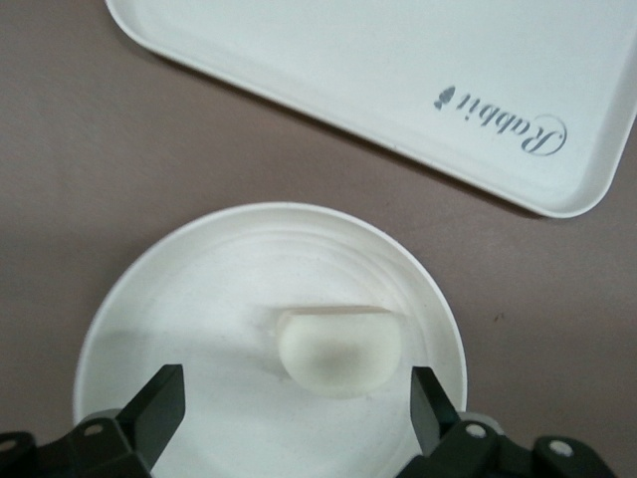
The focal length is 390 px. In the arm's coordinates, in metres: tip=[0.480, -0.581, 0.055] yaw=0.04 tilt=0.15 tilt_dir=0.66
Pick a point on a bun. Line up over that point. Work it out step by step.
Bun: pixel (338, 349)
Going straight down, the gripper lands at: (294, 371)
Error right in the image ≈ 0.021 m
Error up in the image ≈ 0.010 m
Image right, in the arm's axes = (cos(yaw), sin(yaw)) = (cos(0.04), sin(0.04)) = (0.999, 0.040)
Image up, in the arm's axes = (-sin(yaw), cos(yaw)) = (-0.040, 0.999)
Move = error right × image right + error up × image up = 0.021 × (0.999, 0.040) + 0.010 × (-0.040, 0.999) = (0.021, 0.011) m
Target = tip + move = (0.480, -0.581) + (0.021, 0.011) = (0.501, -0.570) m
Length of the move = √(0.021² + 0.011²) = 0.024 m
Lined up already (within 0.02 m)? 0.024 ≥ 0.02, so no
